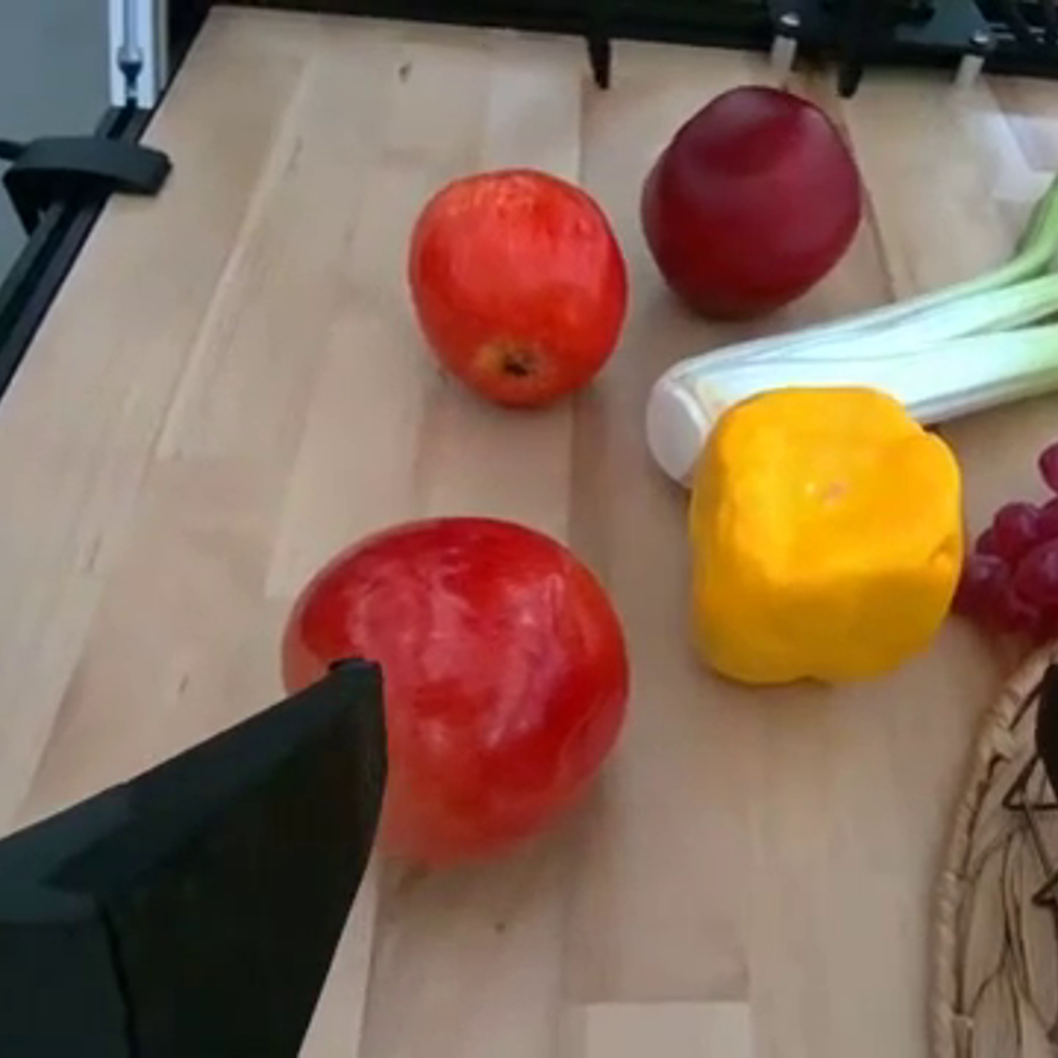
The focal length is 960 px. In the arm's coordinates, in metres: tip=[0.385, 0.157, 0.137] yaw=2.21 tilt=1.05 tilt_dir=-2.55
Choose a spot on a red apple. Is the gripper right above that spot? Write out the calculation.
Red apple: at (456, 677)
Where the gripper would land: (634, 1016)
Error right in the picture ≈ -0.043 m
Error up in the picture ≈ 0.051 m
Picture right, in the arm's axes = (cos(yaw), sin(yaw)) = (cos(2.21), sin(2.21)) = (-0.597, 0.803)
Picture up, in the arm's axes = (-sin(yaw), cos(yaw)) = (-0.803, -0.597)
Move = error right · picture right + error up · picture up = -0.043 · (-0.597, 0.803) + 0.051 · (-0.803, -0.597) = (-0.015, -0.065) m
New position = tip + move = (0.385, 0.157) + (-0.015, -0.065) = (0.370, 0.092) m
Distance to move = √((-0.015)² + (-0.065)²) = 0.067 m
Lined up (within 0.02 m)? 0.067 ≥ 0.02, so no
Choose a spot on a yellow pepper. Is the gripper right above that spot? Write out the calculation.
Yellow pepper: at (824, 536)
Where the gripper would land: (634, 1016)
Error right in the picture ≈ 0.040 m
Error up in the picture ≈ 0.092 m
Picture right, in the arm's axes = (cos(yaw), sin(yaw)) = (cos(2.21), sin(2.21)) = (-0.597, 0.803)
Picture up, in the arm's axes = (-sin(yaw), cos(yaw)) = (-0.803, -0.597)
Move = error right · picture right + error up · picture up = 0.040 · (-0.597, 0.803) + 0.092 · (-0.803, -0.597) = (-0.098, -0.023) m
New position = tip + move = (0.385, 0.157) + (-0.098, -0.023) = (0.287, 0.134) m
Distance to move = √((-0.098)² + (-0.023)²) = 0.101 m
Lined up (within 0.02 m)? 0.101 ≥ 0.02, so no
